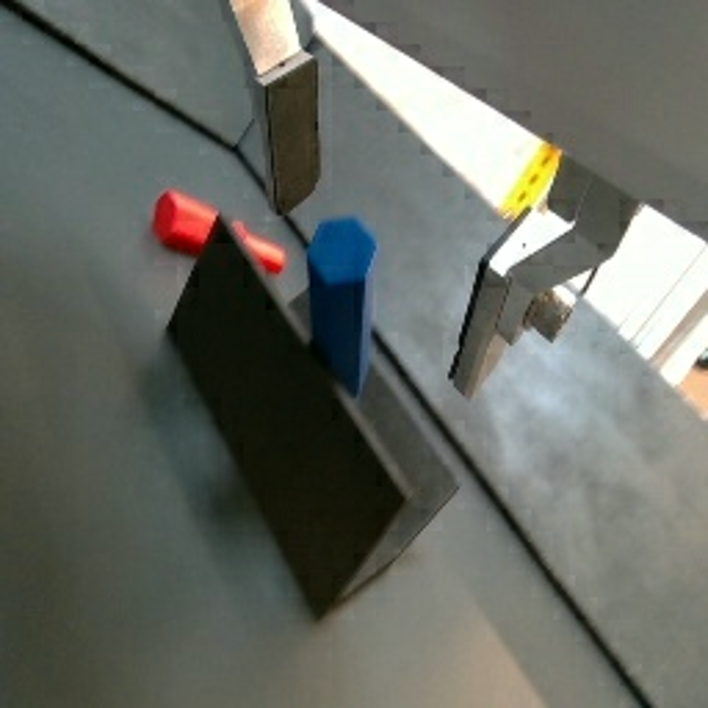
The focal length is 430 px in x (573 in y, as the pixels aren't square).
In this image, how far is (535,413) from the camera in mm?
374

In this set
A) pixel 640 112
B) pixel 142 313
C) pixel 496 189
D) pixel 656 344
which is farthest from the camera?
pixel 496 189

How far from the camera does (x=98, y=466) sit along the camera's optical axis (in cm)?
13.1

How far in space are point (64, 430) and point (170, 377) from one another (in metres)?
0.051

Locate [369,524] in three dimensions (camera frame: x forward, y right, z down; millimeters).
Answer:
(143, 8, 41)

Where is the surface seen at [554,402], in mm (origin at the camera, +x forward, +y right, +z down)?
(379, 184, 30)

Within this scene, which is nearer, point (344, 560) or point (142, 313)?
point (344, 560)

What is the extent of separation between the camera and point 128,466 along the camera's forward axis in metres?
0.139

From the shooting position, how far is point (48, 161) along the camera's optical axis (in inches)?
8.75

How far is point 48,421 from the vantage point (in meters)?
0.129

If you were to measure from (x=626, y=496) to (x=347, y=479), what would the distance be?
304 mm

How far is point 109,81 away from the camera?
37.2cm

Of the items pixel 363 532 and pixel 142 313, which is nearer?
pixel 363 532

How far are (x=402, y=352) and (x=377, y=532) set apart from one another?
0.866ft

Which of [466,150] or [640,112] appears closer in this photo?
[640,112]

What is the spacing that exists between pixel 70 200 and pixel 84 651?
0.578 feet

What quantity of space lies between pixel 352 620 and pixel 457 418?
0.759ft

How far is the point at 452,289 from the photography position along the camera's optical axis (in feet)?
1.410

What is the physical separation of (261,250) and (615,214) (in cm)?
25.2

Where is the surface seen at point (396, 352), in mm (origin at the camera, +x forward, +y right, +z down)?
(398, 47, -3)

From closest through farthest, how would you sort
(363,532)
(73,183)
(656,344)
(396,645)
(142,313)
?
(363,532)
(396,645)
(142,313)
(73,183)
(656,344)

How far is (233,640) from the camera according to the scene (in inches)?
4.92

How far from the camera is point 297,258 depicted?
0.414m
